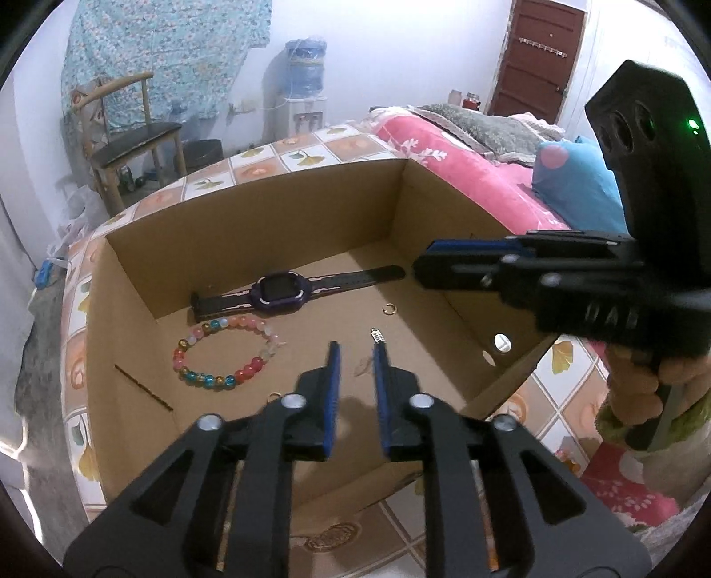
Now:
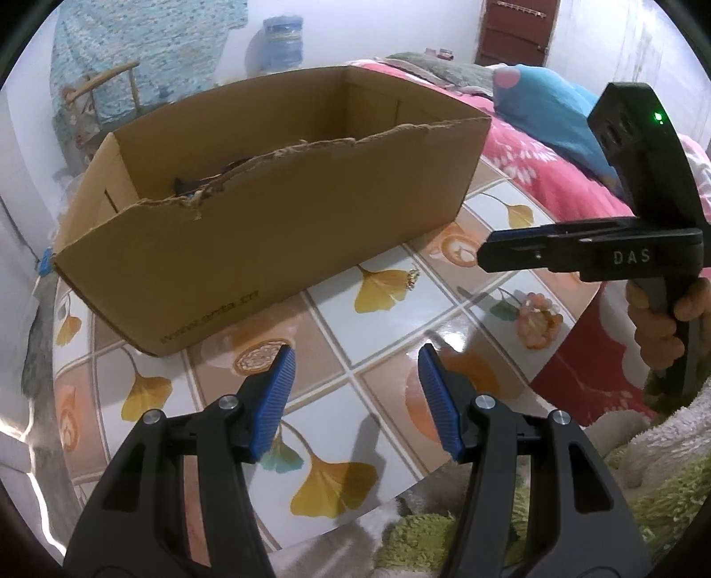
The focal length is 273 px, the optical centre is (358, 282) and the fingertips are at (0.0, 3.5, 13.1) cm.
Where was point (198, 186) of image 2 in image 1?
[221, 307]
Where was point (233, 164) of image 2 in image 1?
[264, 281]
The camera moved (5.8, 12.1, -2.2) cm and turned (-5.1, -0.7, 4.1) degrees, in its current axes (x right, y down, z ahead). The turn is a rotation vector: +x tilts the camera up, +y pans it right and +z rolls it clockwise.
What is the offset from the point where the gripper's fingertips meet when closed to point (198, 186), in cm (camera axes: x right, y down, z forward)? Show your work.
In image 1: (221, 307)
Lens distortion: too large to triangulate
Depth ≈ 26.0 cm
Right of the camera ≈ -18.3 cm
Down from the camera ≈ -11.1 cm
Offset = (right, down, depth) - fingertips = (-18.3, -11.1, 26.0) - (0.0, 3.5, 13.1) = (-18.3, -14.6, 12.9) cm
Would closing now pinch that exact spot? no
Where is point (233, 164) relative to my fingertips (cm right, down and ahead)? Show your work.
In image 1: (264, 281)
Lens distortion: too large to triangulate
Depth ≈ 27.4 cm
Right of the camera ≈ -14.6 cm
Down from the camera ≈ -13.9 cm
Offset = (right, down, depth) - fingertips = (-14.6, -13.9, 27.4) - (0.0, 3.5, 13.1) = (-14.6, -17.4, 14.3) cm
Would closing now pinch that exact spot? no
